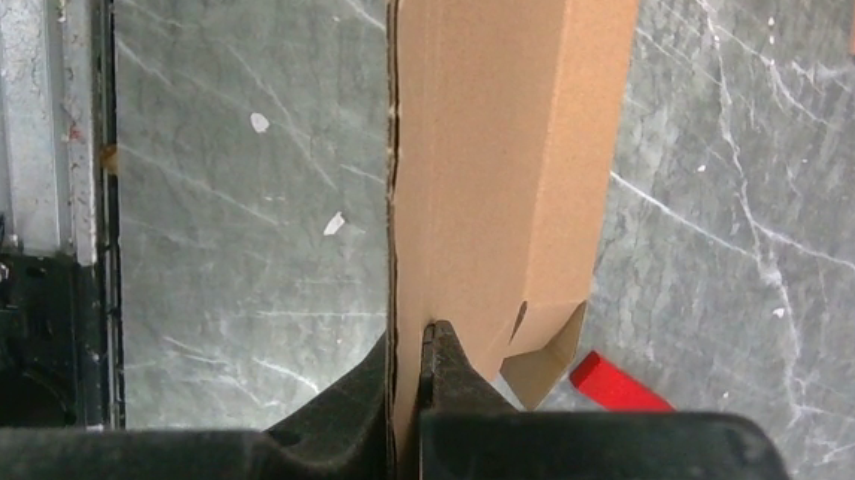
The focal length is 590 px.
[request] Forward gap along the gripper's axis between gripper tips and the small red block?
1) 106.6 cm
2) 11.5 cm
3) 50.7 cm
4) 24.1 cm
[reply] 2
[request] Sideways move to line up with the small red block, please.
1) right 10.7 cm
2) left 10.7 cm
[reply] 1
